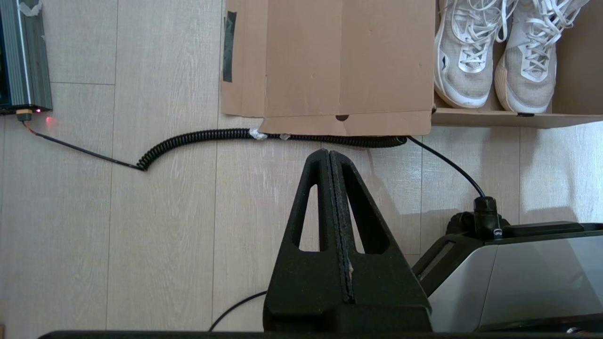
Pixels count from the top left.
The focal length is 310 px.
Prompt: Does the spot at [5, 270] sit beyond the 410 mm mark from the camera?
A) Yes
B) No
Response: A) Yes

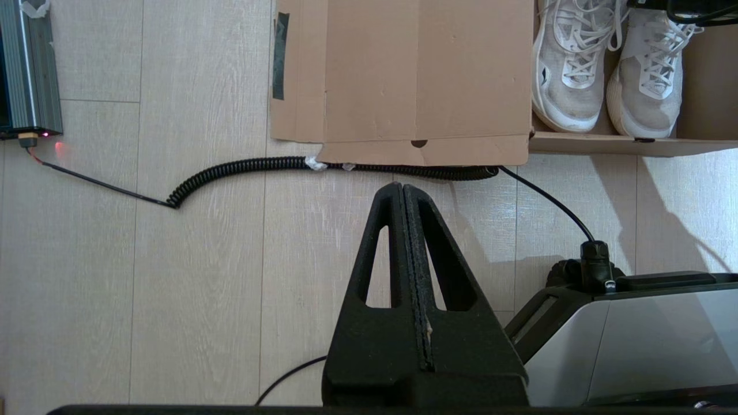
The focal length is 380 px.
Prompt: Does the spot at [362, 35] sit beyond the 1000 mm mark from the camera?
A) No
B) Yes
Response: A) No

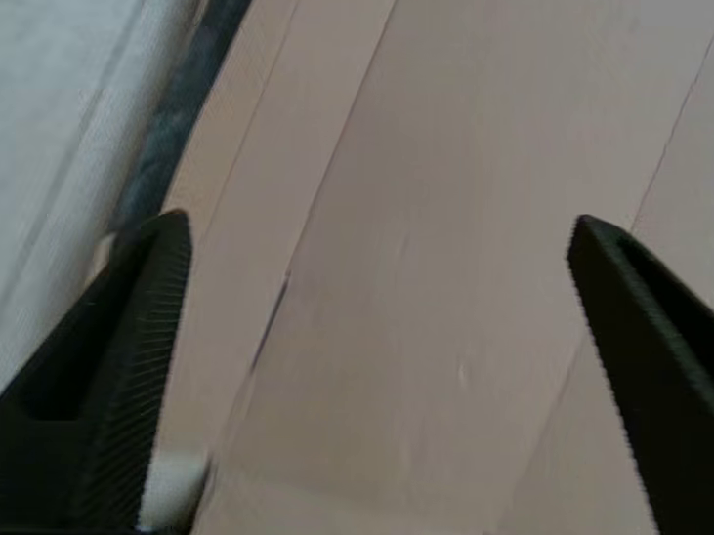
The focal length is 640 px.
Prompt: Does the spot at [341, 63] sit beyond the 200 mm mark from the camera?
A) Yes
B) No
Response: A) Yes

